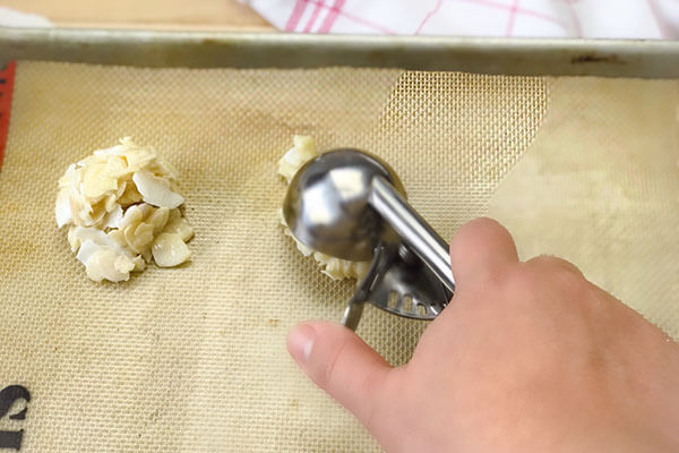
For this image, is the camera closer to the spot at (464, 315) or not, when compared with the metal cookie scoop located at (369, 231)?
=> yes
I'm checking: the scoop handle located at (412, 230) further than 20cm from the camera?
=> yes
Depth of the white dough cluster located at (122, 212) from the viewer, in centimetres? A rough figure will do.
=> The depth is 37cm.
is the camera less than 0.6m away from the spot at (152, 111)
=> yes
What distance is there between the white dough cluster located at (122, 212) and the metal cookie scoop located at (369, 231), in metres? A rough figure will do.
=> My estimate is 0.10m.
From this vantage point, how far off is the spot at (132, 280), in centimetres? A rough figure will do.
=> Its depth is about 37cm.
